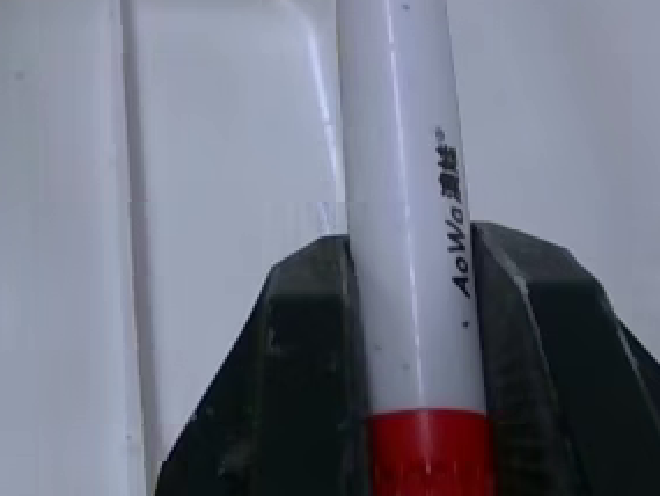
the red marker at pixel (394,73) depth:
9.7 centimeters
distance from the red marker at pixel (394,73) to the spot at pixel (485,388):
3.4 centimeters
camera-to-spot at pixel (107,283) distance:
17.1 centimeters
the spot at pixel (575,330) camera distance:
7.2 centimeters
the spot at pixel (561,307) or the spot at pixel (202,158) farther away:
the spot at pixel (202,158)
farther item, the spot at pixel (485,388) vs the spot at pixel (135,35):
the spot at pixel (135,35)
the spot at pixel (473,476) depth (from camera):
8.0 centimeters
